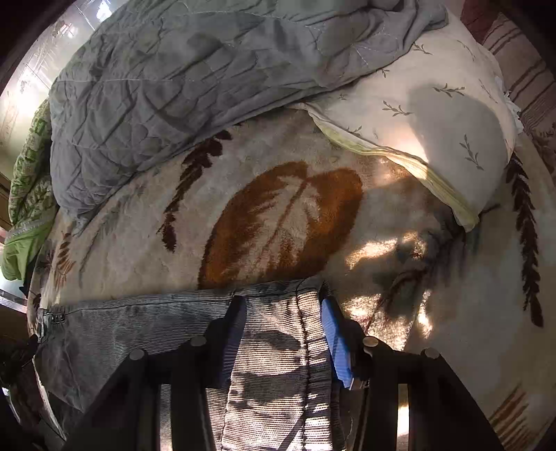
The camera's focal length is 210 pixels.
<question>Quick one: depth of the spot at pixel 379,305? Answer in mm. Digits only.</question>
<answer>118</answer>
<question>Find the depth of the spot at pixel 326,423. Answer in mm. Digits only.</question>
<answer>94</answer>
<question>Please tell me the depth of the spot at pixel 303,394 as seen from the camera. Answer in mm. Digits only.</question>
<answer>107</answer>
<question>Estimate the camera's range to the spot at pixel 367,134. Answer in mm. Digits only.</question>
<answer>152</answer>
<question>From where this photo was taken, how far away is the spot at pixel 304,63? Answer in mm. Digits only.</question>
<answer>123</answer>
